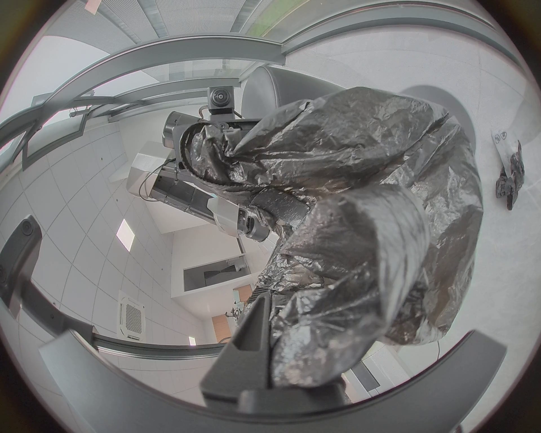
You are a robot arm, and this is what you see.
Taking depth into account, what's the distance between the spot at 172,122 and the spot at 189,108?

3.827 m.

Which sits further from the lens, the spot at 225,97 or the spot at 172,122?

The spot at 172,122.

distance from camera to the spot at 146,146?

0.209 m.

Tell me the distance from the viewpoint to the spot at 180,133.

0.122 m.

